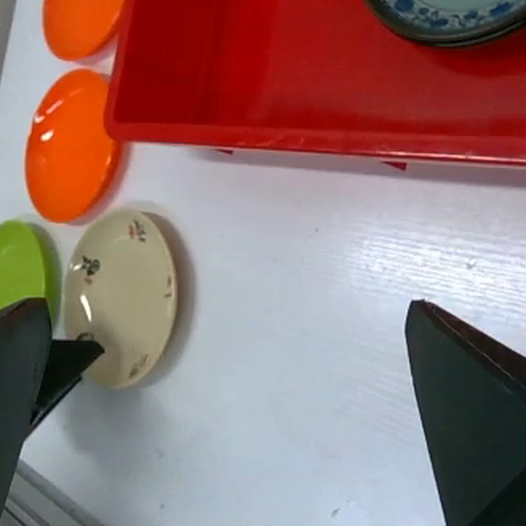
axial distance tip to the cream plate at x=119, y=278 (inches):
10
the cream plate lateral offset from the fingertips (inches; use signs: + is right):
-4
